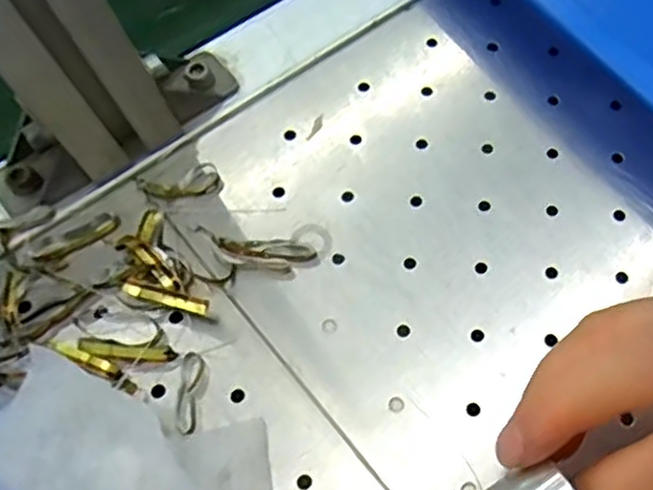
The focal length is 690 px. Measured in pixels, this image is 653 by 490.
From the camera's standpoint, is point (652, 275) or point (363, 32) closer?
point (652, 275)

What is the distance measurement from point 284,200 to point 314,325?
5.6cm

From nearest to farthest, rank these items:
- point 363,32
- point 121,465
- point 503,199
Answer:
point 121,465 → point 503,199 → point 363,32

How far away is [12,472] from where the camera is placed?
24.5cm

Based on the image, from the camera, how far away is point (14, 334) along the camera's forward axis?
28.0 cm

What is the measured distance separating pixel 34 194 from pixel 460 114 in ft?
0.57

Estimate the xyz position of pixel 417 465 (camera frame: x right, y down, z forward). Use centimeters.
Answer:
(3.3, 7.7, 24.0)

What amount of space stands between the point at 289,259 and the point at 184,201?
0.168ft

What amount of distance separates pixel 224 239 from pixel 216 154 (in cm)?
4.2

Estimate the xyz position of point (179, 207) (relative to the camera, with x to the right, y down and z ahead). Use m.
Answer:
(-0.056, -0.015, 0.299)

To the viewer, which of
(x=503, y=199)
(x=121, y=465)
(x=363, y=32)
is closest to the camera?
(x=121, y=465)

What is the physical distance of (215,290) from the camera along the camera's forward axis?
0.28 meters

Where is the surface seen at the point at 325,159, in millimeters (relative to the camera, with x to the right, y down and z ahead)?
(2, -36, 300)

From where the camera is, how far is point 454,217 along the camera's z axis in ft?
0.92

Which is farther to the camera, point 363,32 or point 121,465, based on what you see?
point 363,32

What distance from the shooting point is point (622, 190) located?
274 mm

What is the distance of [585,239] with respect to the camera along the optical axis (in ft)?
0.87

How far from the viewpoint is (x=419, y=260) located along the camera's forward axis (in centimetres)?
27.4

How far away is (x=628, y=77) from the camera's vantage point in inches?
10.21

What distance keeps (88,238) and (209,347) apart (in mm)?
66

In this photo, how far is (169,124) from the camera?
305mm

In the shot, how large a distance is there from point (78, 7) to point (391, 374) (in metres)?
0.16
